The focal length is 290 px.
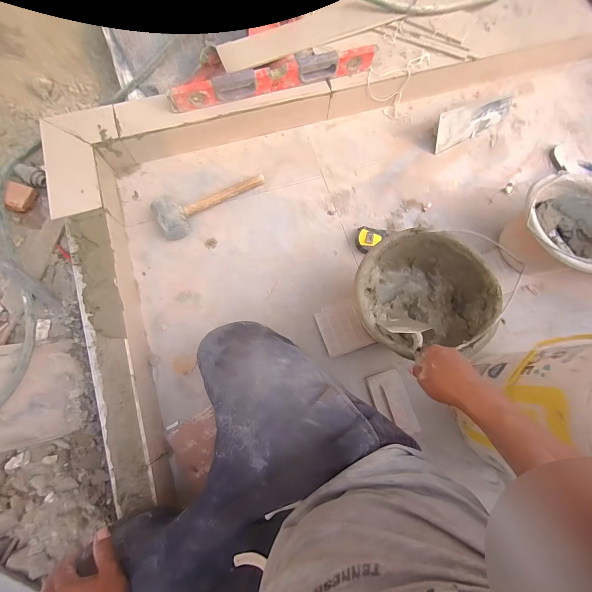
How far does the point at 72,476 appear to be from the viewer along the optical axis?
0.680 metres

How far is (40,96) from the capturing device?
908mm

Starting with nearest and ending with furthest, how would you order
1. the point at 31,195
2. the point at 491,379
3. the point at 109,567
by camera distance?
the point at 109,567, the point at 491,379, the point at 31,195

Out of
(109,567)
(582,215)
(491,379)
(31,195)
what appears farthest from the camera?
(31,195)

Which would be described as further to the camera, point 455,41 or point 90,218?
point 455,41

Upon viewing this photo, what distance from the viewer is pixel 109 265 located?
26.10 inches

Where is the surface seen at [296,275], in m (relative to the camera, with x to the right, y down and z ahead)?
(0.002, -0.057, 0.774)

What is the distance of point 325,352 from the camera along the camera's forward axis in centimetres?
69.5

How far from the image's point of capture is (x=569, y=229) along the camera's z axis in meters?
0.685

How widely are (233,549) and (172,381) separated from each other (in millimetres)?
389

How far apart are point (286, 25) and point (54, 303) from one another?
106.5 cm

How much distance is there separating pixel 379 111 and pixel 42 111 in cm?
107.4

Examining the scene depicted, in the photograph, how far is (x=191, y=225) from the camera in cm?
79.6

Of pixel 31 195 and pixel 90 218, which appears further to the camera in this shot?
pixel 31 195

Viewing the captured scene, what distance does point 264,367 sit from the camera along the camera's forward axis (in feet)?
1.508

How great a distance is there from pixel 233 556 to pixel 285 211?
2.392 ft

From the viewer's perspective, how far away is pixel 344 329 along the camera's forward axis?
70.8 centimetres

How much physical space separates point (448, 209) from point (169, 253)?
2.582ft

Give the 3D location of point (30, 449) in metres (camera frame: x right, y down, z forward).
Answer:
(-0.624, 0.361, 0.670)

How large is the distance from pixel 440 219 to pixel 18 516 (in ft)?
4.187

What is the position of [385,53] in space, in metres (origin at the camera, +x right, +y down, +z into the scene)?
(0.263, -0.710, 0.836)

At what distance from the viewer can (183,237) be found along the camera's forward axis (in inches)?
30.53

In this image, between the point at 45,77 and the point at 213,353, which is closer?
the point at 213,353
